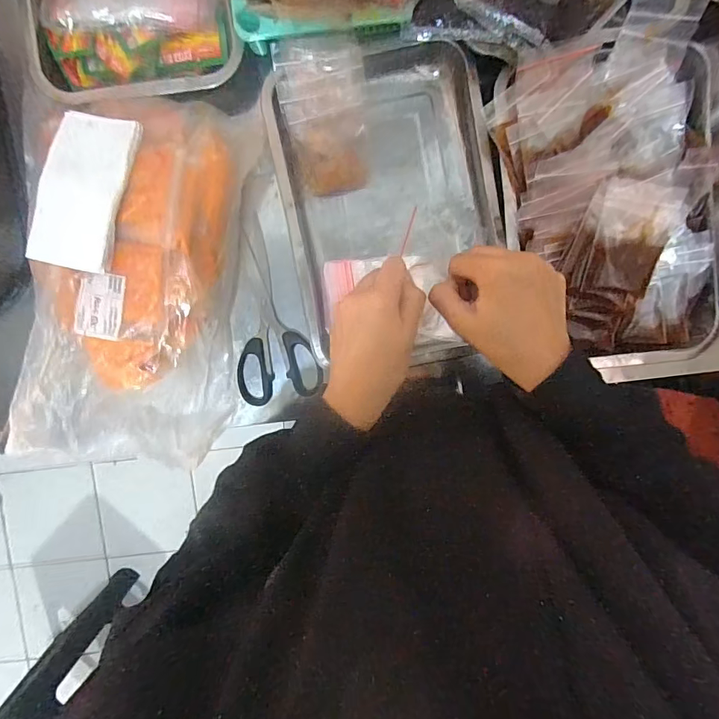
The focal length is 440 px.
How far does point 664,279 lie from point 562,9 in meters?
0.25

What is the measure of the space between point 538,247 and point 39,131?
0.49m

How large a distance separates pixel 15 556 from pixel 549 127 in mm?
1721

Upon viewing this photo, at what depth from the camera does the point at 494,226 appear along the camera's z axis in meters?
0.43

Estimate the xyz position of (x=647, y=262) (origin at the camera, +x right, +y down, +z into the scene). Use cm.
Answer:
(25.8, -8.7, 39.7)

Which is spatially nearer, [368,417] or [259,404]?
[368,417]

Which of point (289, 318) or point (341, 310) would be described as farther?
point (289, 318)

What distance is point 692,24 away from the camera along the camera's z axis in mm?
388

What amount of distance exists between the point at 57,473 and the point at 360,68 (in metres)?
1.56

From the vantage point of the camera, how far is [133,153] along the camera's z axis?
38.6 centimetres

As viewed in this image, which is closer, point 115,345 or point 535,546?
point 535,546

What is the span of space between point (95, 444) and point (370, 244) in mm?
337

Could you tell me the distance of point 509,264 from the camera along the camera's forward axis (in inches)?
11.34

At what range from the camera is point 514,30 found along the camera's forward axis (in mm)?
375

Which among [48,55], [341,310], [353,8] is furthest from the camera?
[48,55]

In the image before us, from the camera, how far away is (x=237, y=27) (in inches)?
15.40

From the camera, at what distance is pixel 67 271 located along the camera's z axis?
0.40 m

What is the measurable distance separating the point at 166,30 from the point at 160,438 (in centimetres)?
38.6

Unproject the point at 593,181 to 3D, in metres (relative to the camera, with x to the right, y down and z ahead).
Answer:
(0.201, -0.153, 0.379)

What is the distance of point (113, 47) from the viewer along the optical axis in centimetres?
41.0

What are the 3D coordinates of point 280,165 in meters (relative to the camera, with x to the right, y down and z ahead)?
(-0.076, -0.187, 0.424)

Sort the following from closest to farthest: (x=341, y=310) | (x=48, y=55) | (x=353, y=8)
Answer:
(x=341, y=310) < (x=353, y=8) < (x=48, y=55)

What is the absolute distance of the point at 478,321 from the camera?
0.968ft
